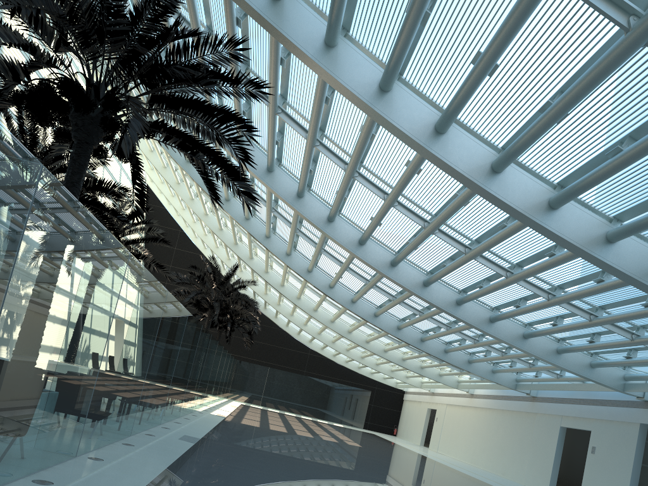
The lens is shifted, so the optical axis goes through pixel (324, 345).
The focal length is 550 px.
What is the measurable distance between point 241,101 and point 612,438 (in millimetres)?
13062

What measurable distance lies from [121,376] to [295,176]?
7604mm

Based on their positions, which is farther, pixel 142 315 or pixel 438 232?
pixel 438 232

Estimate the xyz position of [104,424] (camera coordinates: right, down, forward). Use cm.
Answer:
(-309, 110, 774)

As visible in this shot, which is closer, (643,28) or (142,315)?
(643,28)

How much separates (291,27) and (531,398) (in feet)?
54.7

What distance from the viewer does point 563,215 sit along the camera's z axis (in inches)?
305

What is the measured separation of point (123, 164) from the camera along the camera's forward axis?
3148cm

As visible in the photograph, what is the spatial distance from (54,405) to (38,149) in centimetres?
934

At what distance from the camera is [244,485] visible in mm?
7794

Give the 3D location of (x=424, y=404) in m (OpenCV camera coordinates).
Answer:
(6.13, 3.57, 33.70)

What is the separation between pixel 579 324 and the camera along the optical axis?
37.6 ft

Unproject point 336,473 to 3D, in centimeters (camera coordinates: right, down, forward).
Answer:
(26, 264, 1145)

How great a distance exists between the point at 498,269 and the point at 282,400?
88.1ft

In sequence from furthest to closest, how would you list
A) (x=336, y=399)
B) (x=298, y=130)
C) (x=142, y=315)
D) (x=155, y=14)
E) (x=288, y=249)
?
(x=336, y=399)
(x=288, y=249)
(x=298, y=130)
(x=142, y=315)
(x=155, y=14)

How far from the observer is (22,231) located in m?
4.17

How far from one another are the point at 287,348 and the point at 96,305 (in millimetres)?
31901

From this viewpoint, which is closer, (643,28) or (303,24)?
(643,28)

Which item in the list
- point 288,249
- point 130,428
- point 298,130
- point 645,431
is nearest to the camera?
point 130,428

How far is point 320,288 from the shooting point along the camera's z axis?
773 inches

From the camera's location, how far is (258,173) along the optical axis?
44.3 feet

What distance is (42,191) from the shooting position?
4340mm

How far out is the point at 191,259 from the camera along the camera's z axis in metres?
37.8
